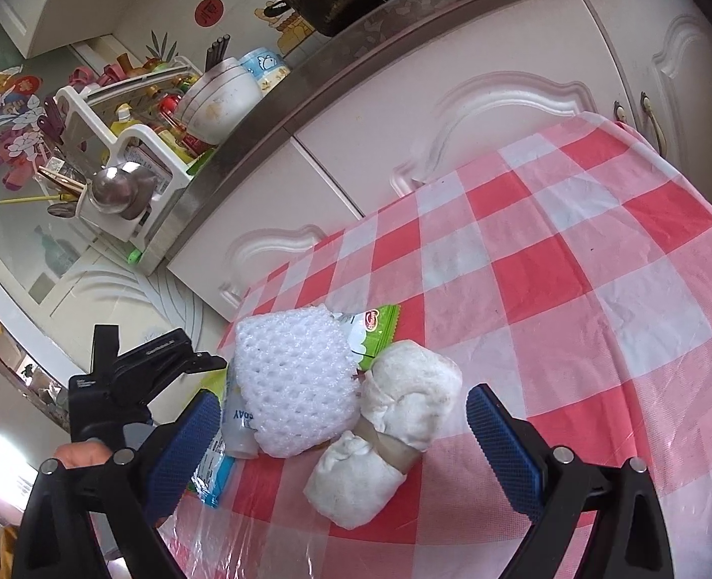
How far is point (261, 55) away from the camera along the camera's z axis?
1.361 feet

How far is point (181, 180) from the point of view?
15.34 inches

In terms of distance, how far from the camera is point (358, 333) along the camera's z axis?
210 millimetres

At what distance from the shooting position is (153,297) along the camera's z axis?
1.881 feet

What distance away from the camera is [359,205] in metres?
0.393

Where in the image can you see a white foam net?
(292, 383)

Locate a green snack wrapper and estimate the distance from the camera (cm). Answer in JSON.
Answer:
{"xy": [372, 332], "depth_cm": 21.1}

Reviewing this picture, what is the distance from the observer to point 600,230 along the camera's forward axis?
0.481 ft

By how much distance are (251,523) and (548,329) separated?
0.234 meters

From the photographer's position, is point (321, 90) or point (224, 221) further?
point (224, 221)

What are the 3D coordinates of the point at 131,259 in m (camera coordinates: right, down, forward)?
(-0.454, -0.067, 0.503)

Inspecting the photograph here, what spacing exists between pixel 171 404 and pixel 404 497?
0.597 meters

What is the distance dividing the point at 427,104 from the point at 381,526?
1.209ft

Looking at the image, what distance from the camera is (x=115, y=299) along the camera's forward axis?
1.657ft

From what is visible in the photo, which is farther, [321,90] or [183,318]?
[183,318]

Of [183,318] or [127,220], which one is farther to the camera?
[183,318]

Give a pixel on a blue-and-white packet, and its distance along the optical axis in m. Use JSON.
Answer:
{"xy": [214, 473], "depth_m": 0.212}

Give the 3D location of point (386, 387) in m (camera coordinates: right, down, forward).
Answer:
(0.014, 0.044, 0.134)

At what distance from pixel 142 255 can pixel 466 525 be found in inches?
25.37

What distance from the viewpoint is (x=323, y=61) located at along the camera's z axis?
0.819ft
